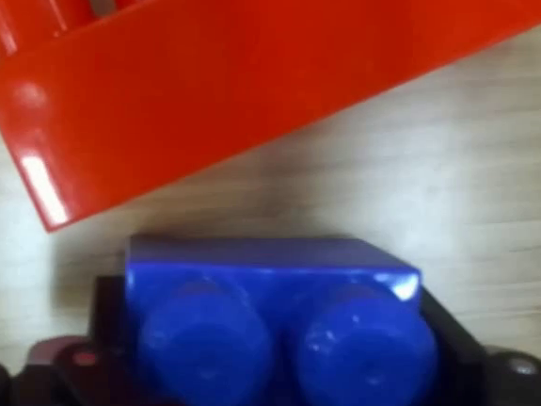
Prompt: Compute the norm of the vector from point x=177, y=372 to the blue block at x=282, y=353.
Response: About 25 mm.

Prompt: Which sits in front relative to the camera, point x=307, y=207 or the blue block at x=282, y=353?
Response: The blue block at x=282, y=353.

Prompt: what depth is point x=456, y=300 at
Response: About 198 mm.

